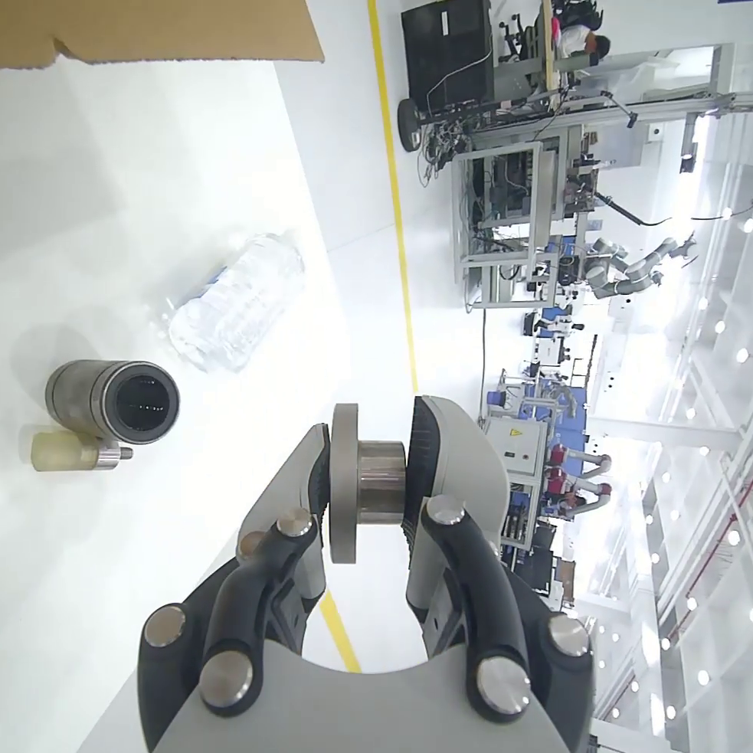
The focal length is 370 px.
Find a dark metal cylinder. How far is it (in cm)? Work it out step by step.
Pixel: (131, 403)
Edges: (45, 400), (178, 403)
Size in pixels = √((178 - 45)² + (403 - 400)²) = 133 px
True size ≈ 8.2 cm
Depth = focal length × true size / size in pixels = 370 × 8.2 / 133 = 22.8 cm
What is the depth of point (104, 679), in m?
0.282
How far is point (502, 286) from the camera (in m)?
4.001
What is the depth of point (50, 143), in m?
0.214
